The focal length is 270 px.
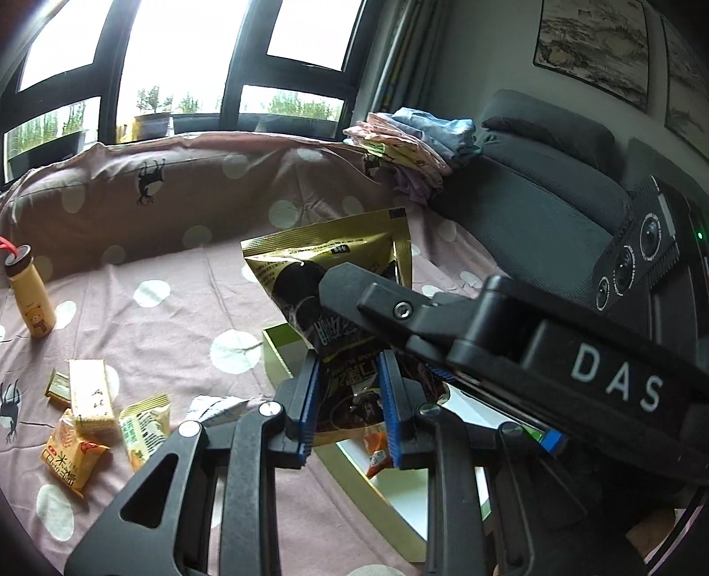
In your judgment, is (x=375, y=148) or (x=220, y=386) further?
(x=375, y=148)

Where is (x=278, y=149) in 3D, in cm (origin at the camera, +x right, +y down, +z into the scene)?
(-18.8, -34.2, 58.4)

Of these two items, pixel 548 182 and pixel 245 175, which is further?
pixel 548 182

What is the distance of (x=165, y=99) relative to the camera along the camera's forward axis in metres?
0.74

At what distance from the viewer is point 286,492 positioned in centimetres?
19.0

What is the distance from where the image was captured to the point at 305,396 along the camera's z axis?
8.2 centimetres

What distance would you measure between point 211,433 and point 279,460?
0.076ft

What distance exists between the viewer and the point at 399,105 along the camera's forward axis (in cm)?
110.4

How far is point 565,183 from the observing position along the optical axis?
0.65m

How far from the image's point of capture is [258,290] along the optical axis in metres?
0.42

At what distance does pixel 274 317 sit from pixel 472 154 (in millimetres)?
846

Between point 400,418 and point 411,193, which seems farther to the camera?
point 411,193

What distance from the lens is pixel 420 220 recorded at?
749 mm

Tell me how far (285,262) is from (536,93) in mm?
1351

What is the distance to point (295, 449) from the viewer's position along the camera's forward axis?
0.06m

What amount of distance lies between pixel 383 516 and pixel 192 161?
66.3cm

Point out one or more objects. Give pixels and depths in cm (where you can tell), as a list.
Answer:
- pink spotted bedspread (177,275): 39.6 cm
- yellow cracker pack (91,397)
- crumpled white wrapper (213,406): 21.5 cm
- orange pack (71,457)
- small green-and-yellow pack (144,428): 17.4 cm
- yellow bottle (31,293)

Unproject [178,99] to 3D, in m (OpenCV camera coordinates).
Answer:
(-0.780, -0.839, 0.782)
